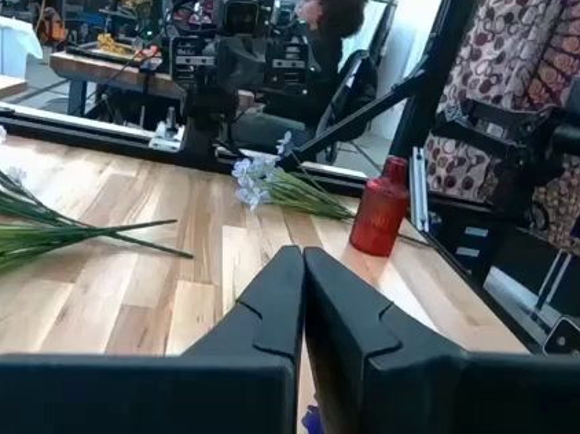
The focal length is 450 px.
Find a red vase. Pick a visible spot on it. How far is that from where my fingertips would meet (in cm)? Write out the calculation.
Where the fingertips would meet: at (306, 269), depth ≈ 11.0 cm
Red vase: at (377, 221), depth ≈ 55.4 cm
Forward = object depth - fingertip depth = 55.4 - 11.0 = 44.4 cm
Right of the fingertips ≈ 12.9 cm
Down from the fingertips ≈ 1.8 cm
Distance = √(forward² + right² + down²) = √(44.4² + 12.9² + 1.8²) = 46.3 cm
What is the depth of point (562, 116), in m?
0.762
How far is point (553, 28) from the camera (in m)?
2.538
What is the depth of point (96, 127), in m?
0.795
